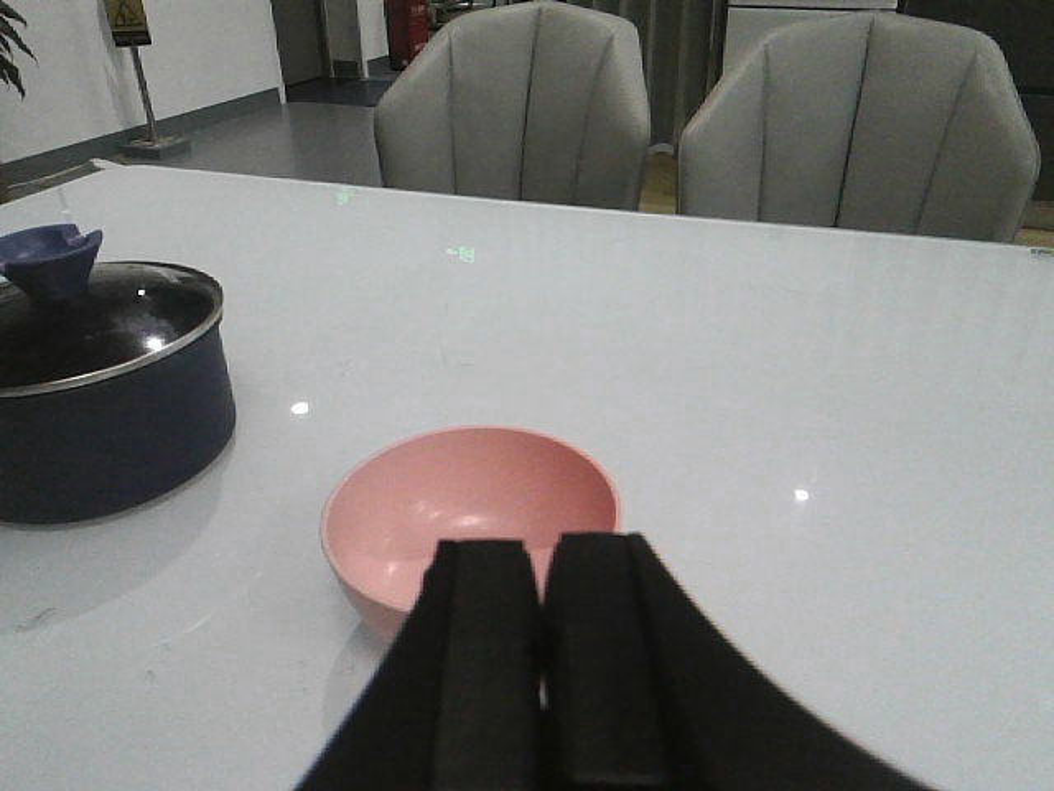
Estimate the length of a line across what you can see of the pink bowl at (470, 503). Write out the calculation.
Real span: about 13.4 cm
Edges: (327, 559), (605, 474)
Span in pixels = sqrt((605 - 327)^2 + (559 - 474)^2) = 291 px
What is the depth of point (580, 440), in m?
0.520
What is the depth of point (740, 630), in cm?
38.2
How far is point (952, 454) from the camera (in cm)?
50.5
